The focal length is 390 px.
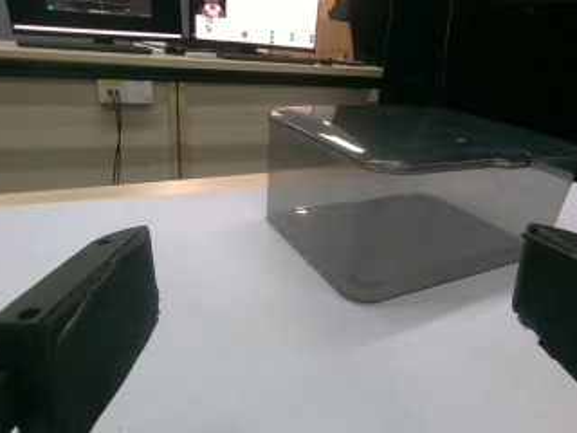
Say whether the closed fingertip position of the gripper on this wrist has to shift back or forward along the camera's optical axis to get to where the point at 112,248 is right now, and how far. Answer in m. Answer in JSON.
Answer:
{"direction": "back", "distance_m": 0.033}

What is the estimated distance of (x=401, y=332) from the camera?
0.247 m

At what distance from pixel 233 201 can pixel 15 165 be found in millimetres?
1202

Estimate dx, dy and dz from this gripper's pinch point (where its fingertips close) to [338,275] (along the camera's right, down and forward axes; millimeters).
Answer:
(24, 34, 166)

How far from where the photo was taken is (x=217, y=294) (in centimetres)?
27.0

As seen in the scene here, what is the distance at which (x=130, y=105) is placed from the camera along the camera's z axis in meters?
1.365

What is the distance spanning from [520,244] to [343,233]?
6.74 inches

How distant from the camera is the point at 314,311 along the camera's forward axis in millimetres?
261

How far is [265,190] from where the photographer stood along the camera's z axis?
449mm

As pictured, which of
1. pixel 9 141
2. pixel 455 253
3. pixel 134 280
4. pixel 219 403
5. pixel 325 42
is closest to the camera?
pixel 134 280

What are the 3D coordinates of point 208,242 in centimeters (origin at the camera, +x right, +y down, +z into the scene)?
(-6.8, 2.2, 33.4)

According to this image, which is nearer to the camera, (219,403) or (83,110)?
(219,403)

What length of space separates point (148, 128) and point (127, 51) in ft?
0.999

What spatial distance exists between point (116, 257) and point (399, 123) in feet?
0.975

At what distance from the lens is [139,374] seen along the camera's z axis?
0.668ft

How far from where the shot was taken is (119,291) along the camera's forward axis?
0.249ft

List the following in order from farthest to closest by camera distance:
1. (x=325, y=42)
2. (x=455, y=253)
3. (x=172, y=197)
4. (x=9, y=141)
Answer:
(x=325, y=42) > (x=9, y=141) > (x=172, y=197) > (x=455, y=253)

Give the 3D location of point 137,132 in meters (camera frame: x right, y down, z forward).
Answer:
(-0.541, -0.302, 1.416)

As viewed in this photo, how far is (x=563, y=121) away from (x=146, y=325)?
146.1 cm

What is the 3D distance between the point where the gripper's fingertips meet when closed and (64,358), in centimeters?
7.2

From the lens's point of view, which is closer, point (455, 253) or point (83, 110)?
point (455, 253)

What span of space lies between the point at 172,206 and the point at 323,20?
70.70 inches

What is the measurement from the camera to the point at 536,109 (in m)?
1.272

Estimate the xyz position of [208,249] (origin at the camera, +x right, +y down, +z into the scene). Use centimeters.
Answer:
(-6.6, 2.7, 32.4)

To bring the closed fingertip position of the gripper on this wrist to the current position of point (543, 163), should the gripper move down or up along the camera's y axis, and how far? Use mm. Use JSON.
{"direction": "up", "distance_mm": 48}

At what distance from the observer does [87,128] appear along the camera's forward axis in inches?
52.16
